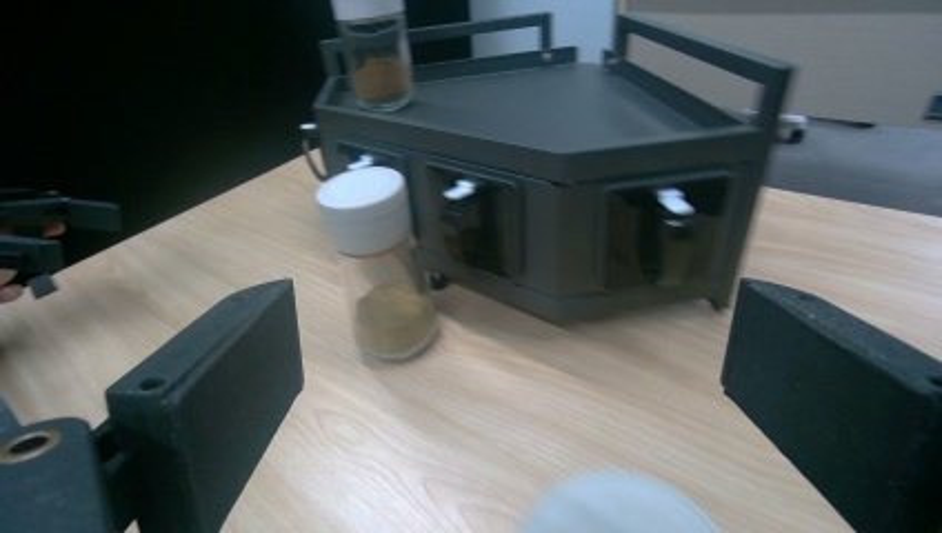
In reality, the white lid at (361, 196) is 0.054 meters wide.
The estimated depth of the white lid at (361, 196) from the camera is 0.305 meters.
